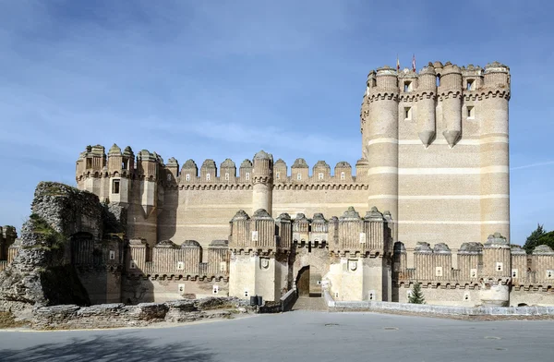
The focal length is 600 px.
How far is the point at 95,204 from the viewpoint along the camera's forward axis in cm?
3105

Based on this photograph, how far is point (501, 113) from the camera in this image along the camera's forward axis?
128 ft

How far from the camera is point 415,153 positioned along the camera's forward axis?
39.5 m

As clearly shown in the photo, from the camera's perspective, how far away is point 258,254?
2741 cm

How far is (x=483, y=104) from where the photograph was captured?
3953cm

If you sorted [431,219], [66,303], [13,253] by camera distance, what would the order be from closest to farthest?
[66,303] → [13,253] → [431,219]

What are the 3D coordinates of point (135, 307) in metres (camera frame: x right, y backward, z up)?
(-4.57, -19.42, -4.06)

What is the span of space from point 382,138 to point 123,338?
86.2 feet

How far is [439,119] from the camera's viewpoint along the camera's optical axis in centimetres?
3969

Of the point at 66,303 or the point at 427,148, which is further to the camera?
the point at 427,148

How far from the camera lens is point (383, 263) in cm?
2723

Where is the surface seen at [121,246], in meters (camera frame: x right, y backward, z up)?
(-7.94, -30.75, -3.32)

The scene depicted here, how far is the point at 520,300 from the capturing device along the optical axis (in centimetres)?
2902

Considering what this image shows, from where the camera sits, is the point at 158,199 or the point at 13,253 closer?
the point at 13,253

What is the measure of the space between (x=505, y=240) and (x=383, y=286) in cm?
681

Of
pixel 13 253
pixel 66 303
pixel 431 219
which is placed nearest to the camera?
pixel 66 303

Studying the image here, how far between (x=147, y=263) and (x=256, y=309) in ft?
35.6

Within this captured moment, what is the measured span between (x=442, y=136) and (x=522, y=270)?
506 inches

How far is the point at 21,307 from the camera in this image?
71.3 feet

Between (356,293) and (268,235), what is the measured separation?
4699 millimetres

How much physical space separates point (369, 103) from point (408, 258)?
1087 centimetres

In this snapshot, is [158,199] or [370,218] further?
[158,199]

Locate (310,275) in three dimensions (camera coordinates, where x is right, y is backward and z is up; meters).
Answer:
(2.06, -36.88, -5.79)
